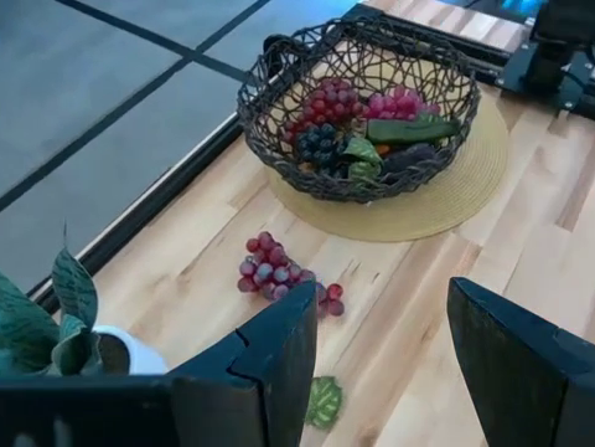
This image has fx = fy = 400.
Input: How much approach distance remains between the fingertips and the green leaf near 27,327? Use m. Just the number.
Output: 0.161
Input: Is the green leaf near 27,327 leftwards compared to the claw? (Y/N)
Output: Y
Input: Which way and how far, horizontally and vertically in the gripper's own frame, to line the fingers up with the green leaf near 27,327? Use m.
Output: 0.252 to the left, 0.119 down
